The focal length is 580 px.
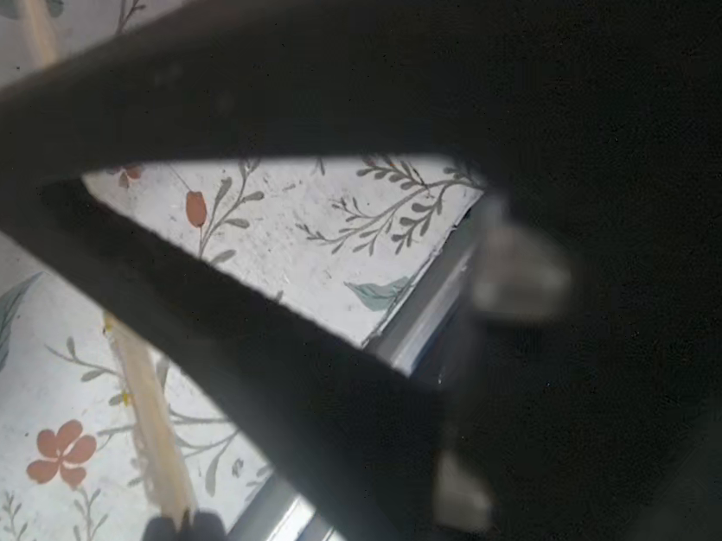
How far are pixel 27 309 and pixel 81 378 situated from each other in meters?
0.02

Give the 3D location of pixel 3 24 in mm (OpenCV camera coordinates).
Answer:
(-99, -65, 139)

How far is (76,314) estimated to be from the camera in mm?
153

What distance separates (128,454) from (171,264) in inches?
4.59

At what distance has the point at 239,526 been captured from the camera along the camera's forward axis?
0.602 ft

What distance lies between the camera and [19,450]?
14.5 cm

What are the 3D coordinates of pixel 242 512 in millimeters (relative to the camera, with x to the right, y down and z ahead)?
(-38, 70, 184)

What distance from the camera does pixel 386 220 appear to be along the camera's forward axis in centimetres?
21.3

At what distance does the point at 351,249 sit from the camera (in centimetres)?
20.5

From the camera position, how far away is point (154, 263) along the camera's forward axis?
0.07m

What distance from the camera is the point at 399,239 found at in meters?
0.22

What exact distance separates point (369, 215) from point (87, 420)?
0.11m

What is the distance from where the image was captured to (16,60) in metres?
0.14

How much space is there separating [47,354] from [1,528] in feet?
0.14

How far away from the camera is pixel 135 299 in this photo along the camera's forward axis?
0.07 metres

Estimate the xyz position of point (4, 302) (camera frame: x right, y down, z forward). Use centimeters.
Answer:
(-9.7, 0.9, 14.2)
